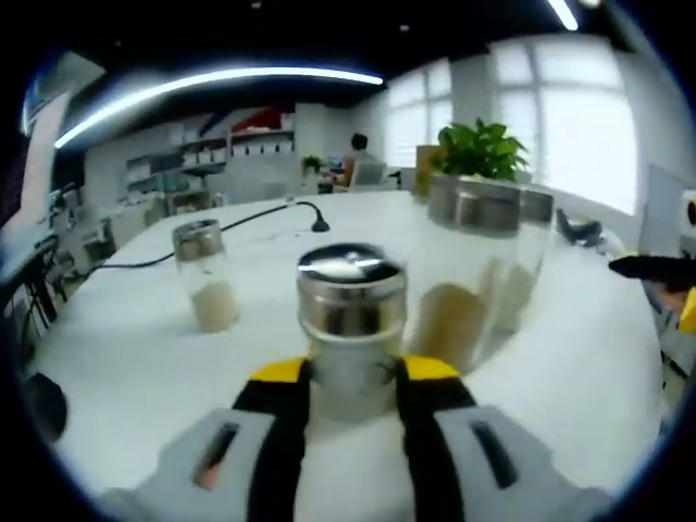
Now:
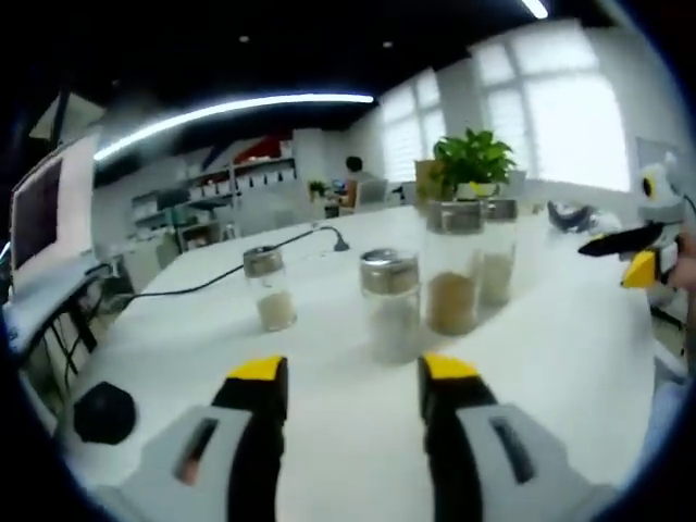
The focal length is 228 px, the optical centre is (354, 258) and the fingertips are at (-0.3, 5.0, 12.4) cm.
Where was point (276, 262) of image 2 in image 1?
[214, 243]
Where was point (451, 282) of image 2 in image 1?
[455, 296]
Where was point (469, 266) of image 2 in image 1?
[482, 278]
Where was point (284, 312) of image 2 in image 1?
[222, 309]
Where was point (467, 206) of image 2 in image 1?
[497, 188]
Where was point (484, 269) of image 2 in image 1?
[501, 282]
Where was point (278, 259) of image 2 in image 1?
[217, 239]
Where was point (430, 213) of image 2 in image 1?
[436, 196]
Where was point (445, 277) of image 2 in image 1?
[446, 291]
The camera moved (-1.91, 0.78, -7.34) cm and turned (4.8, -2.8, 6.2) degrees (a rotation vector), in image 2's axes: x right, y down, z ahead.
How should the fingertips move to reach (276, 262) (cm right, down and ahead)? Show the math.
In image 1: (214, 243)
Lens distortion: too large to triangulate
Depth: about 22.6 cm
Right of the camera: about -8.0 cm
Down from the camera: about 0.5 cm
From the fingertips = (right, down, depth) - fingertips = (-8.0, 0.5, 22.6) - (-0.3, 5.0, 12.4) = (-7.7, -4.5, 10.2) cm
Between the fingers? no
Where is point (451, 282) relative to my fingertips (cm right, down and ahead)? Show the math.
In image 1: (455, 296)
Lens distortion: small
Corrected for the turn = (455, 296) rotated by (-4.8, 2.8, -6.2) degrees = (475, 305)
Shift in x = 475 - 451 = 24 px
Pixels from centre = 475 - 354 = 121 px
Depth = (focal length * move right - pixels from centre * move ahead) / shift = (228 * (-1.91) - 121 * (-7.34)) / 24 = (-435.48 - (-888.14)) / 24 = 452.66 / 24 = 18.9 cm
Right of the camera: about 8.7 cm
Down from the camera: about 2.2 cm
From the fingertips = (right, down, depth) - fingertips = (8.7, 2.2, 18.9) - (-0.3, 5.0, 12.4) = (9.0, -2.8, 6.5) cm
Between the fingers? no
